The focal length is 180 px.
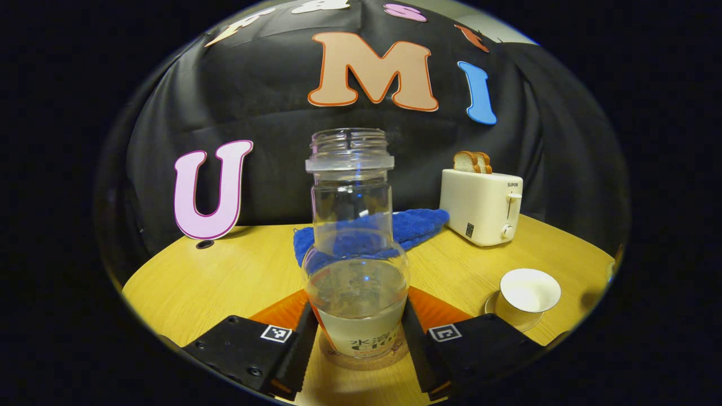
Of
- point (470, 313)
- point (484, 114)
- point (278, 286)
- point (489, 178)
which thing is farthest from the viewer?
point (484, 114)

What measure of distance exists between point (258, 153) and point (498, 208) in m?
0.546

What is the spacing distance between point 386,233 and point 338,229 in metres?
0.023

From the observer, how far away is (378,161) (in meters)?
0.072

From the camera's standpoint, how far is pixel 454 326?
2.41 inches

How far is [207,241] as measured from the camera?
32.1 cm

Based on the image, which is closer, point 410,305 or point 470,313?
point 410,305

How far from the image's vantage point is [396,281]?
0.081 meters

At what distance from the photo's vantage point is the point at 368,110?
0.387m

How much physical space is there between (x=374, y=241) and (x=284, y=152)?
408 mm

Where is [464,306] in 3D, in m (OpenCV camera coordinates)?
(0.122, 0.131, 0.154)

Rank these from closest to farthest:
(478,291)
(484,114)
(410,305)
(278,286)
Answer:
(410,305)
(478,291)
(278,286)
(484,114)

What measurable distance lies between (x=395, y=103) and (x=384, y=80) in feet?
0.267

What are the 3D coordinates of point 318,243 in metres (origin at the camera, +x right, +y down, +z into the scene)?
(-0.020, 0.019, 0.083)

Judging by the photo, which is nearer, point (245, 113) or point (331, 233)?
point (331, 233)

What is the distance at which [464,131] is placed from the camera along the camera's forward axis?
17.25 inches

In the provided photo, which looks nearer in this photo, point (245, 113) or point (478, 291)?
point (478, 291)

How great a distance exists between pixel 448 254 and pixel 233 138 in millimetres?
576

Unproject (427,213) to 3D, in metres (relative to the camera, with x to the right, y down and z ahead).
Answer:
(0.152, 0.016, 0.387)

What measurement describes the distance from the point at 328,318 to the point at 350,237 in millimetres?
56

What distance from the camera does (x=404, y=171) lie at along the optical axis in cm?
45.9

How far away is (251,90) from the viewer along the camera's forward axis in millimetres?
309

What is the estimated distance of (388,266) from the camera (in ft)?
0.264
